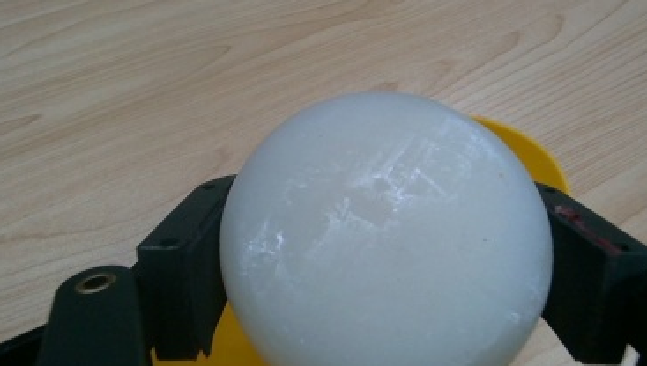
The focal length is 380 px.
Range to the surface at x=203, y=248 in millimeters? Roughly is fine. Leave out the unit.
71
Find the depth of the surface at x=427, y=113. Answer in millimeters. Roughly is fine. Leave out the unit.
70
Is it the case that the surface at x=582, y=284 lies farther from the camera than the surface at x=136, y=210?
no
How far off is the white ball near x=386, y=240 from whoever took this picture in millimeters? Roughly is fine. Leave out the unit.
60
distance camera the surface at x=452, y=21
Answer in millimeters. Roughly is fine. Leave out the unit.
218
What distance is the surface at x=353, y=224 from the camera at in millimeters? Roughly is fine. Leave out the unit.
61
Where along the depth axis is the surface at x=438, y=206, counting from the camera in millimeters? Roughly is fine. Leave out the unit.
62
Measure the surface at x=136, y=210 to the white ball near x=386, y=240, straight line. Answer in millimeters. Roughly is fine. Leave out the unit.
140
